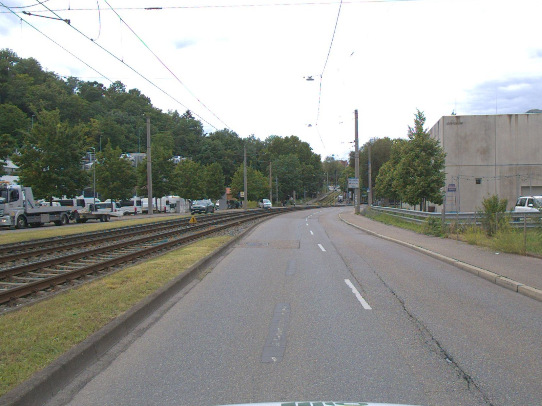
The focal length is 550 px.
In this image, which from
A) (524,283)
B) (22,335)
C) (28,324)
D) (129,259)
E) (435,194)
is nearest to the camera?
(22,335)

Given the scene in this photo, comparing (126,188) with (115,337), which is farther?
(126,188)

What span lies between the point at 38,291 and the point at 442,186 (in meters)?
30.7

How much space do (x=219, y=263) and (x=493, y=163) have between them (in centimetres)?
3306

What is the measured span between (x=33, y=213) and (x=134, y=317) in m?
31.0

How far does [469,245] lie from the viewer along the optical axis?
17976 mm

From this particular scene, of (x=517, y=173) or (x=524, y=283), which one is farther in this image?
(x=517, y=173)

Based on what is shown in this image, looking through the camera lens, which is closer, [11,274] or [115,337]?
[115,337]

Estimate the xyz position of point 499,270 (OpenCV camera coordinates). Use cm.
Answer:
(490, 139, 1153)

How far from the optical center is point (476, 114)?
4113cm

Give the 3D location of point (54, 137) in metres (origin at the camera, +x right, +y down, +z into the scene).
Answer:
(-18.49, -5.34, 47.57)

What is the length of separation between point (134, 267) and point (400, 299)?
19.1 feet

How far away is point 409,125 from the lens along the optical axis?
120ft

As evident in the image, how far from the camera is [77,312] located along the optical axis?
22.6ft

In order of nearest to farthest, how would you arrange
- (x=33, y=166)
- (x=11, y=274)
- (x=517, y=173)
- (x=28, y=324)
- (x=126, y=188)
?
(x=28, y=324)
(x=11, y=274)
(x=517, y=173)
(x=33, y=166)
(x=126, y=188)

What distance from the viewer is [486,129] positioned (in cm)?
4039

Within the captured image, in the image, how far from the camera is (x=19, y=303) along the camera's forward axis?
8377 mm

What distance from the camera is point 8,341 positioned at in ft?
17.9

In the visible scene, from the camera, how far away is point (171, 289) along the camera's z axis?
865 cm

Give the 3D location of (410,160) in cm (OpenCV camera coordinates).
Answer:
(926, -269, 3602)

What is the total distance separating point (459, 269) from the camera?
41.8 feet

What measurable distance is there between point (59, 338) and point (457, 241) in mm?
16421

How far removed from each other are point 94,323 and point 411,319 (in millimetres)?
4003
